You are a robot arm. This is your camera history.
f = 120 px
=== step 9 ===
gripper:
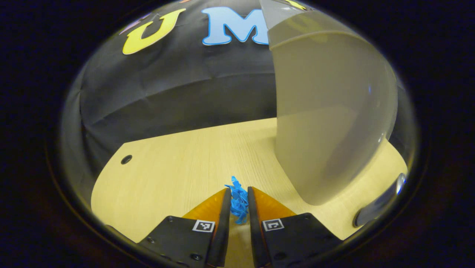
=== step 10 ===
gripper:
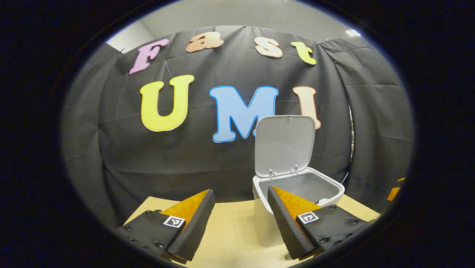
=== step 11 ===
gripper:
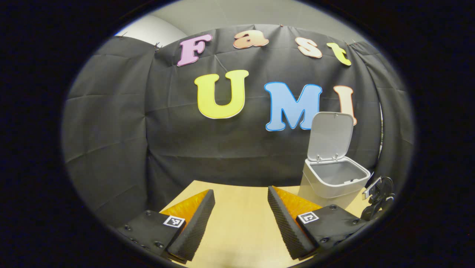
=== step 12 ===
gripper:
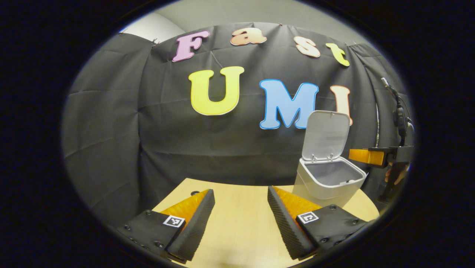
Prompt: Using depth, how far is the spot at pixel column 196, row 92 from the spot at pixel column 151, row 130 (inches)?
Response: Measured point to point, the spot at pixel column 196, row 92 and the spot at pixel column 151, row 130 are 18.5in apart.

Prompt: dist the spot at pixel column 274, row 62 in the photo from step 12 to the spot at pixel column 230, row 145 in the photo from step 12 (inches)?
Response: Between the spot at pixel column 274, row 62 in the photo from step 12 and the spot at pixel column 230, row 145 in the photo from step 12, the distance is 25.8in.

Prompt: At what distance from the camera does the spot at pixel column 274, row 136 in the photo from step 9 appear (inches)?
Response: The image puts the spot at pixel column 274, row 136 in the photo from step 9 at a depth of 13.1in.

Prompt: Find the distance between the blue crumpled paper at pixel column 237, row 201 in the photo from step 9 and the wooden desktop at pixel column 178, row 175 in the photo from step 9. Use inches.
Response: The Euclidean distance from the blue crumpled paper at pixel column 237, row 201 in the photo from step 9 to the wooden desktop at pixel column 178, row 175 in the photo from step 9 measures 6.5in.

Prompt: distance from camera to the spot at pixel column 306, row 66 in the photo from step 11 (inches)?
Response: In camera coordinates, the spot at pixel column 306, row 66 in the photo from step 11 has a depth of 22.3in.

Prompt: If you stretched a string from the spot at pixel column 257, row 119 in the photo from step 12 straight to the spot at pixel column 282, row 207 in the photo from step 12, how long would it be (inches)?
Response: The spot at pixel column 257, row 119 in the photo from step 12 and the spot at pixel column 282, row 207 in the photo from step 12 are 23.8in apart.

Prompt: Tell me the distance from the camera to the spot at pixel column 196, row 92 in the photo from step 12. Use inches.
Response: The spot at pixel column 196, row 92 in the photo from step 12 has a depth from the camera of 25.5in.

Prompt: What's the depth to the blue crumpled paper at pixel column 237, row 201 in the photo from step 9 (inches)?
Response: The blue crumpled paper at pixel column 237, row 201 in the photo from step 9 lies at roughly 5.1in from the camera.

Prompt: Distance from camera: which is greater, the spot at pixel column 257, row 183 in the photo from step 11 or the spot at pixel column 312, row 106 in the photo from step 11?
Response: Of the pair the spot at pixel column 257, row 183 in the photo from step 11 and the spot at pixel column 312, row 106 in the photo from step 11, the one farther out is the spot at pixel column 257, row 183 in the photo from step 11.

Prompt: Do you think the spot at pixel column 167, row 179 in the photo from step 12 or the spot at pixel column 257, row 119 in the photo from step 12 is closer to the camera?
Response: For the spot at pixel column 167, row 179 in the photo from step 12 versus the spot at pixel column 257, row 119 in the photo from step 12, closer to the camera is the spot at pixel column 257, row 119 in the photo from step 12.

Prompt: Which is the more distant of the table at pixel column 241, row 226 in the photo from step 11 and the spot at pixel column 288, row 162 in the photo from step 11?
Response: Of the table at pixel column 241, row 226 in the photo from step 11 and the spot at pixel column 288, row 162 in the photo from step 11, the one sitting further away is the spot at pixel column 288, row 162 in the photo from step 11.

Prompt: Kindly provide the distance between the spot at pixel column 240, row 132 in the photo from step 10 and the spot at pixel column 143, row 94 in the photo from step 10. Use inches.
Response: Measured in 3D, the distance from the spot at pixel column 240, row 132 in the photo from step 10 to the spot at pixel column 143, row 94 in the photo from step 10 is 24.7in.

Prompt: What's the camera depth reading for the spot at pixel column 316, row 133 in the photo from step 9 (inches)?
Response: In camera coordinates, the spot at pixel column 316, row 133 in the photo from step 9 has a depth of 4.4in.

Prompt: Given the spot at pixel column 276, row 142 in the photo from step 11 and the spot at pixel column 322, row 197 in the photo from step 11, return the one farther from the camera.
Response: Depth comparison of the spot at pixel column 276, row 142 in the photo from step 11 and the spot at pixel column 322, row 197 in the photo from step 11: the farther is the spot at pixel column 276, row 142 in the photo from step 11.

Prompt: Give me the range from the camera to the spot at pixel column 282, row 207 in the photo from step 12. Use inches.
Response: The distance from the camera to the spot at pixel column 282, row 207 in the photo from step 12 is 3.4in.

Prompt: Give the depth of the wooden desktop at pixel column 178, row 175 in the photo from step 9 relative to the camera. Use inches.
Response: Seen from the camera, the wooden desktop at pixel column 178, row 175 in the photo from step 9 lies at a depth of 9.0in.

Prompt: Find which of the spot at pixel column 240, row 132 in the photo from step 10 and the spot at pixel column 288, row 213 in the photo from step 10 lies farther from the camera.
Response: Between the spot at pixel column 240, row 132 in the photo from step 10 and the spot at pixel column 288, row 213 in the photo from step 10, the greater distance from the camera belongs to the spot at pixel column 240, row 132 in the photo from step 10.

